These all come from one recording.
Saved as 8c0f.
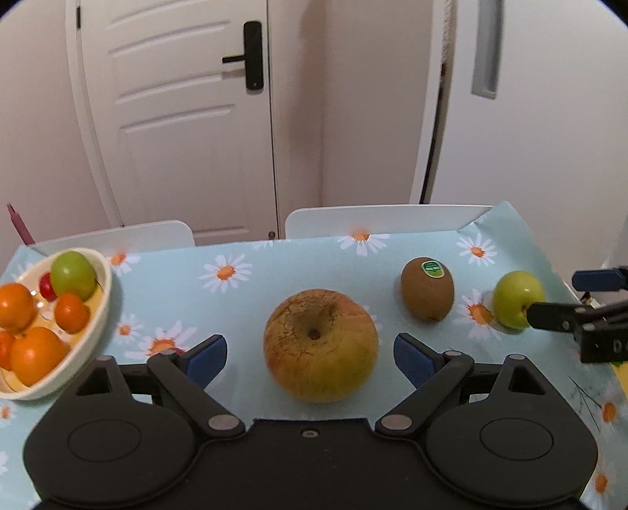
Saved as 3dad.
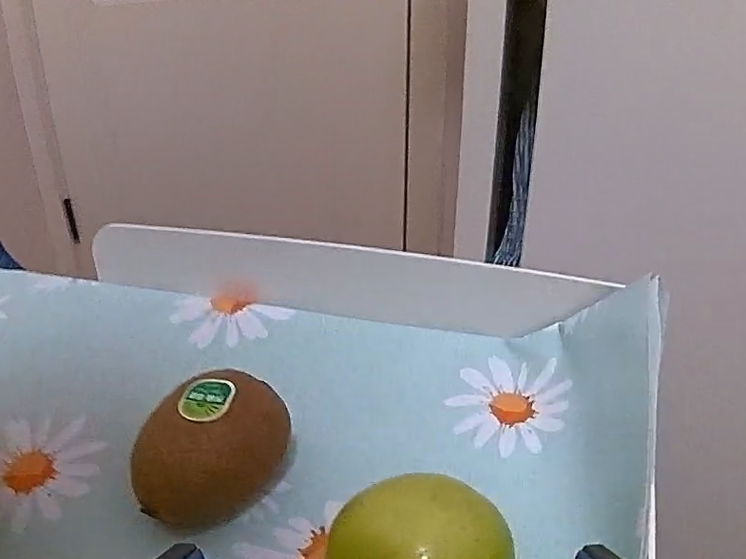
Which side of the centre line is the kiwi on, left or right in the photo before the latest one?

Right

